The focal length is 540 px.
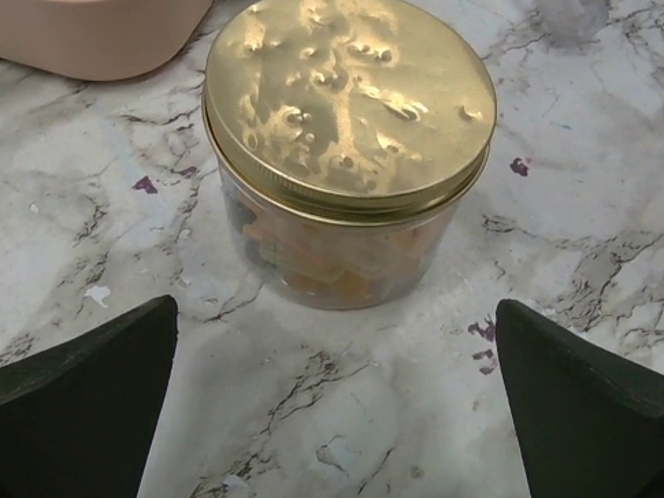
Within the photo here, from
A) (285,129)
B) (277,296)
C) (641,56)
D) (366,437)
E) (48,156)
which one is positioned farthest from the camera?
(641,56)

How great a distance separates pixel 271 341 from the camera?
18.1 cm

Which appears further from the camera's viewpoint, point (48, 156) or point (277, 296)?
point (48, 156)

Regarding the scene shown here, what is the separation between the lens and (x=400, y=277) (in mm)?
176

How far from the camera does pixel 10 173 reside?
0.206 metres

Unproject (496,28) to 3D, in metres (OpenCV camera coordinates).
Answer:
(0.086, -0.116, 0.274)

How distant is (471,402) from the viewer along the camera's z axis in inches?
6.89

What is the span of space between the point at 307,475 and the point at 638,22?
293mm

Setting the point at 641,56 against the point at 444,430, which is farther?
the point at 641,56

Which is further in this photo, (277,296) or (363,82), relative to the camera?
(277,296)

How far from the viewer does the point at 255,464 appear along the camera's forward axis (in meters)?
0.161

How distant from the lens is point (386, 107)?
146mm

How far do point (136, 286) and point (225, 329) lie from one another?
3.5 centimetres

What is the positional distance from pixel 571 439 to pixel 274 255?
0.327 ft

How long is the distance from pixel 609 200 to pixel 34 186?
0.754ft

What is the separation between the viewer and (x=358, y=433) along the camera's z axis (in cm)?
16.8

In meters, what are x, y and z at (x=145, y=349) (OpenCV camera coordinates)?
(-0.044, 0.024, 0.129)

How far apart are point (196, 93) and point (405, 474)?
17.3 cm

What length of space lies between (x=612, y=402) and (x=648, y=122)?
21.9cm

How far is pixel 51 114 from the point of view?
22.2cm

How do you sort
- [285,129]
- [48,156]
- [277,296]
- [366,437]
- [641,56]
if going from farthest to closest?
[641,56] → [48,156] → [277,296] → [366,437] → [285,129]

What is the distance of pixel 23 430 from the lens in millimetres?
84

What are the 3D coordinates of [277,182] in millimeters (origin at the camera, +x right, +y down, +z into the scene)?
(-13, -16, 134)
